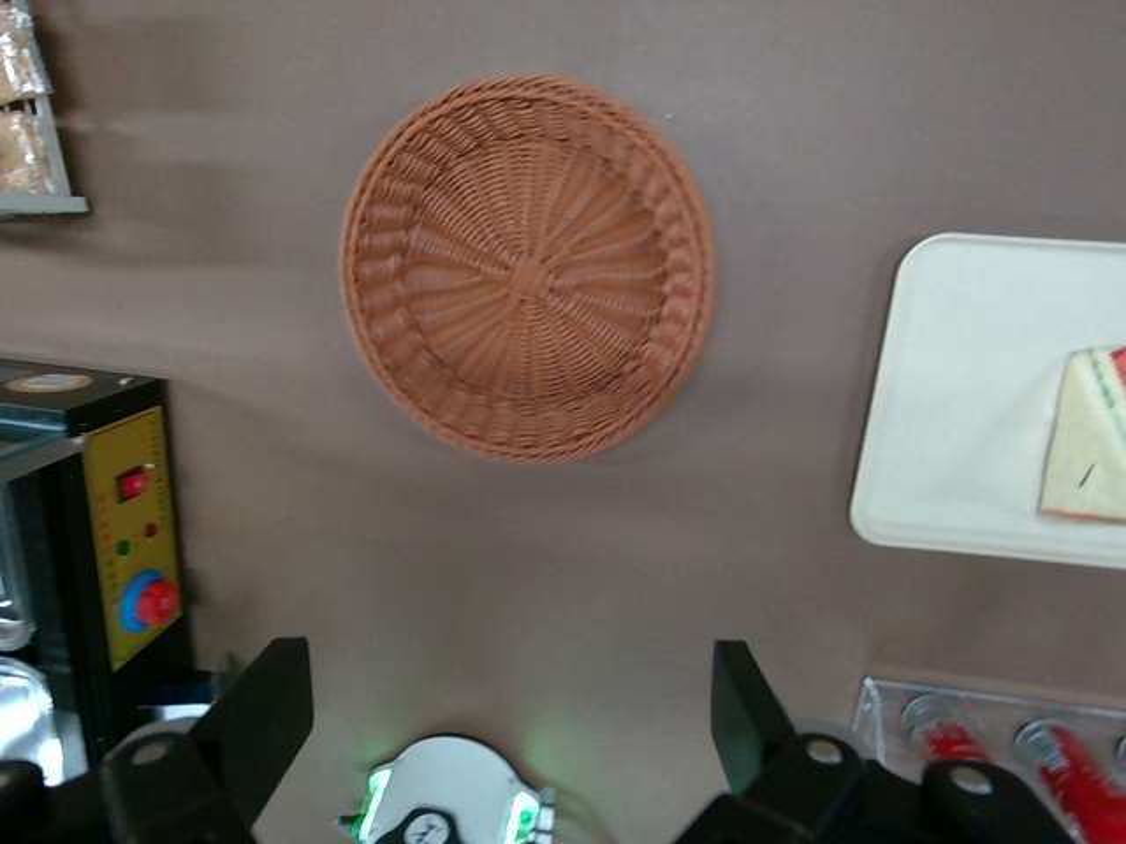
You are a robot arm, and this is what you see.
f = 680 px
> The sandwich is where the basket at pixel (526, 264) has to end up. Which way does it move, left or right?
right
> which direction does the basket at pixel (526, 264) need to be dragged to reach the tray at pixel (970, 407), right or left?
right
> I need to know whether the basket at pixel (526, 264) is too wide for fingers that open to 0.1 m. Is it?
yes
